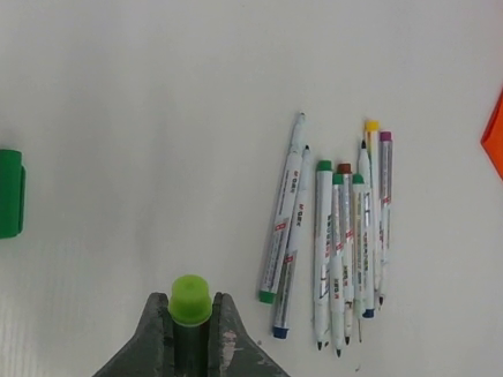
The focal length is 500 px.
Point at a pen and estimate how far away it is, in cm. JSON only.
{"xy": [293, 159], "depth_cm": 33.0}
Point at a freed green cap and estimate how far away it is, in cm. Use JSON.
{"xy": [188, 308], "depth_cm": 12.1}
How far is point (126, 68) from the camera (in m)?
0.268
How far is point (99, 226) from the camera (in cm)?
26.5
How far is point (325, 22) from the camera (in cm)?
34.8
